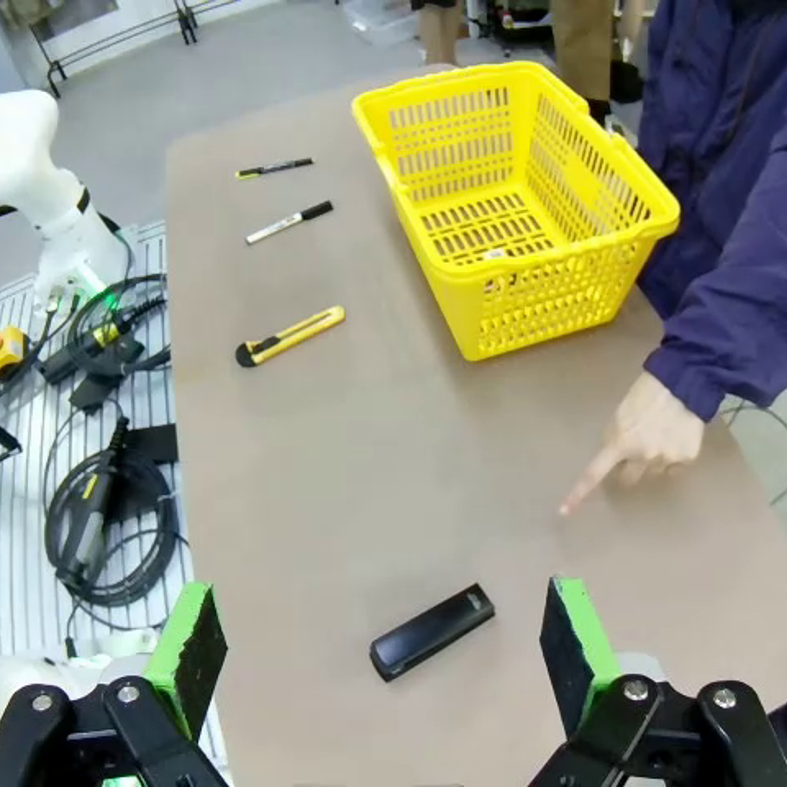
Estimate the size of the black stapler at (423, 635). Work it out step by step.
Actual size ≈ 11.9 cm
Edges: (373, 666), (487, 596)
Size in pixels = sqrt((487 - 373)^2 + (666 - 596)^2) = 134 px
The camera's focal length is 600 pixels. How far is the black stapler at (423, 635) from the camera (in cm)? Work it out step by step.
Depth = focal length * actual size / size in pixels = 600 * 11.9 / 134 = 53.3 cm
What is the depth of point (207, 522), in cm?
66.2
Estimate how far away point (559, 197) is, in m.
0.692
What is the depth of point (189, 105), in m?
2.593
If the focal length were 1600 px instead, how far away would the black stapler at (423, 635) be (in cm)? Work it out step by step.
Depth = focal length * actual size / size in pixels = 1600 * 11.9 / 134 = 142.1 cm
